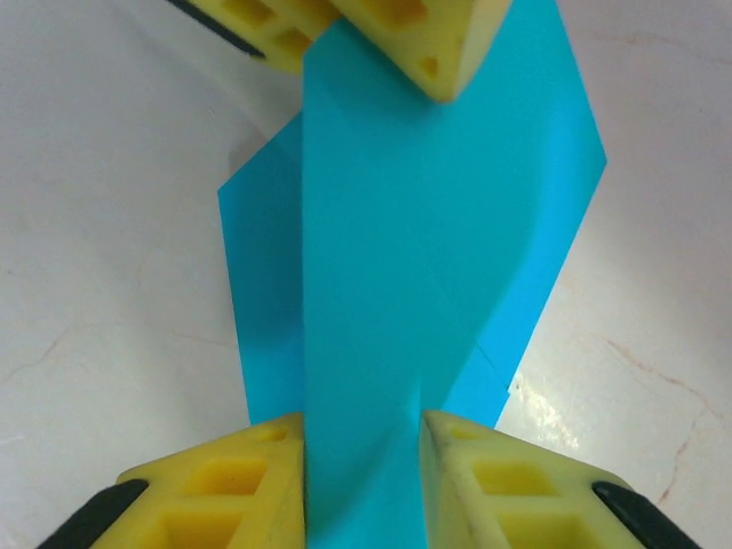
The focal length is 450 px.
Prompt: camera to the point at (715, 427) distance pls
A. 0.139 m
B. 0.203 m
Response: A

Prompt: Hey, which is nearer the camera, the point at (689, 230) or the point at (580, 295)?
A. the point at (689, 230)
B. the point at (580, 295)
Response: B

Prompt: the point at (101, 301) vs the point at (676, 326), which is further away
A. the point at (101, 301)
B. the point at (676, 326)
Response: B

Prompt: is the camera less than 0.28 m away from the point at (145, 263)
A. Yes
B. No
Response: A

